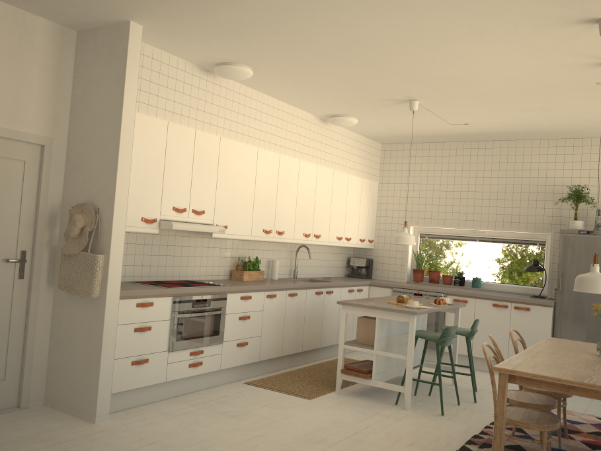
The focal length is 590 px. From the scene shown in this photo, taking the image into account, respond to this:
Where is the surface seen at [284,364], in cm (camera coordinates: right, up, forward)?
(-17, -150, 636)

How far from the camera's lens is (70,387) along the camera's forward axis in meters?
4.32

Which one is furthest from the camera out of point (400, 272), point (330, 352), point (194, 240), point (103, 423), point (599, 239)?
point (400, 272)

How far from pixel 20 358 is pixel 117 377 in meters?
0.73

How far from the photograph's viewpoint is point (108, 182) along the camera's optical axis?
4.24 meters

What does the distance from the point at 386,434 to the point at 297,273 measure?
10.0ft

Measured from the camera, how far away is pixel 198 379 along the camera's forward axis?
5196 millimetres

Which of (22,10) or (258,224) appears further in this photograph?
(258,224)

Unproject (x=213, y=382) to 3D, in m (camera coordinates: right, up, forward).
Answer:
(-0.79, -1.44, 5.38)

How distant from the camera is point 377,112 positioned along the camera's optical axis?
6.58 metres

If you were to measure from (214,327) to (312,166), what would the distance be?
2.52 metres

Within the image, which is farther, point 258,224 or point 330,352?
point 330,352

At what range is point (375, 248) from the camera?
8.50 m

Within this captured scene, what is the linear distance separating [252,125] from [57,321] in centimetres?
268

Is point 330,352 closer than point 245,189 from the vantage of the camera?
No

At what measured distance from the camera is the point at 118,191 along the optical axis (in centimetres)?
421

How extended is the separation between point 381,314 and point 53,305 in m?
2.76

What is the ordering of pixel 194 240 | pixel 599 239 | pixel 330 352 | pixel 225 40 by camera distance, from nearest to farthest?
1. pixel 225 40
2. pixel 194 240
3. pixel 599 239
4. pixel 330 352

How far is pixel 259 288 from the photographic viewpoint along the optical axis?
5758 mm

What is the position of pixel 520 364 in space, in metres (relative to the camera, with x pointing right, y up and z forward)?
(1.32, -0.84, 3.55)

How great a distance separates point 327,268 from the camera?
8064mm

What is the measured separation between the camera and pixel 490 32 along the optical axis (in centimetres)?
397

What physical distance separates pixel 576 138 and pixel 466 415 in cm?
390
